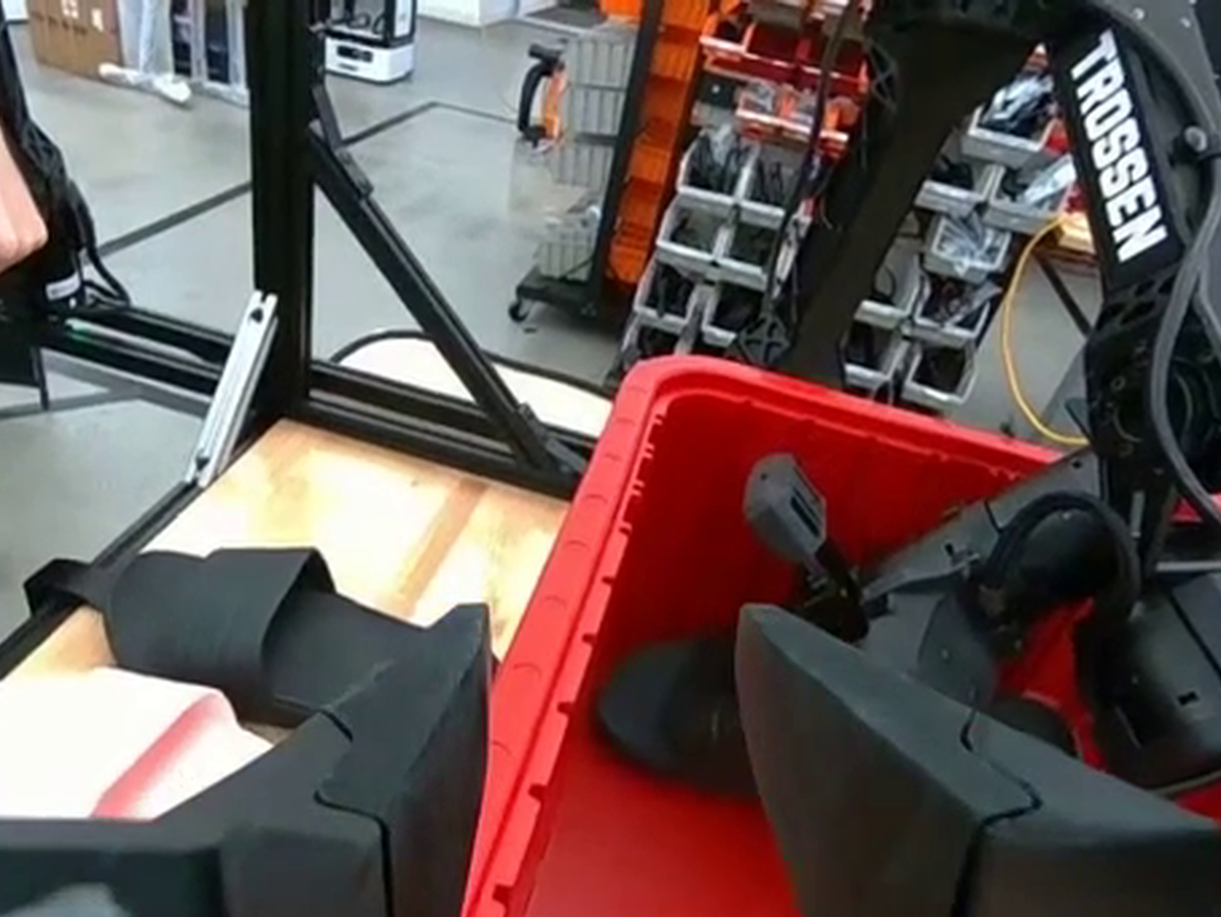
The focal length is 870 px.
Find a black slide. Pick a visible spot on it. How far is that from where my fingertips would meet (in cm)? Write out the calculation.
Where the fingertips would meet: at (613, 635), depth ≈ 10.9 cm
Black slide: at (665, 705), depth ≈ 47.3 cm
Forward = object depth - fingertip depth = 47.3 - 10.9 = 36.4 cm
Right of the fingertips ≈ 6.4 cm
Down from the fingertips ≈ 10.0 cm
Distance = sqrt(forward^2 + right^2 + down^2) = sqrt(36.4^2 + 6.4^2 + 10.0^2) = 38.3 cm
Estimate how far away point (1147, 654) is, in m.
0.31
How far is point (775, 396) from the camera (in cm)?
43.3
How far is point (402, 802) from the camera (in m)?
0.06
